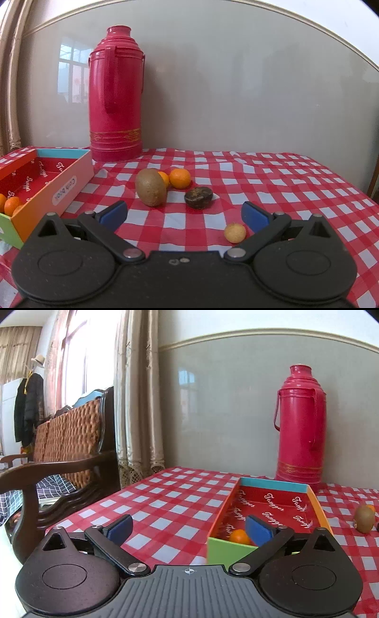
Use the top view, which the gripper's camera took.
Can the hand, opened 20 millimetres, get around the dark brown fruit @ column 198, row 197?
No
